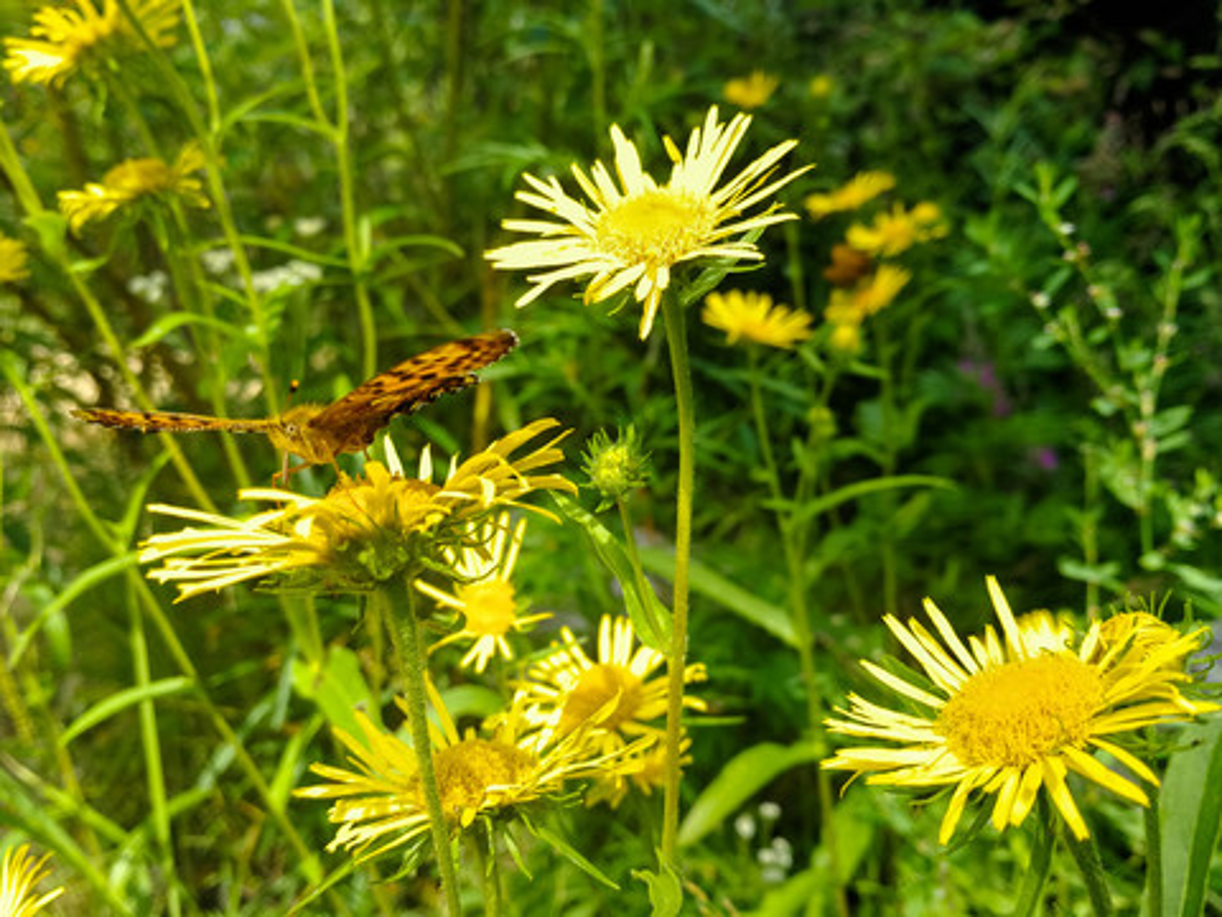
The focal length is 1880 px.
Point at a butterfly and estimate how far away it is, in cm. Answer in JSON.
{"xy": [337, 416], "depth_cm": 20.8}
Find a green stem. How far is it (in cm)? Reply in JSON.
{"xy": [678, 571], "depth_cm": 19.9}
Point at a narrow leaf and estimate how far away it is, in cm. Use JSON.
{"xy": [123, 704], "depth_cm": 30.0}
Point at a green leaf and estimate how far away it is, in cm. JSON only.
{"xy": [724, 594], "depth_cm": 31.6}
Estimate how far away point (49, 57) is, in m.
0.305
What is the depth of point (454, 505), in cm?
19.5
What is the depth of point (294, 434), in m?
0.215
